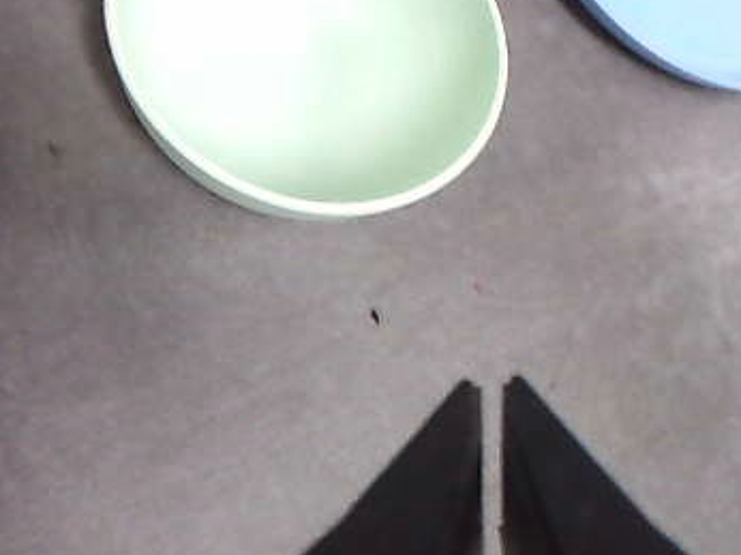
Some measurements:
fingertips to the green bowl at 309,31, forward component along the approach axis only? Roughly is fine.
27 cm
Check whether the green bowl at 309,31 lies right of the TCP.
Nope
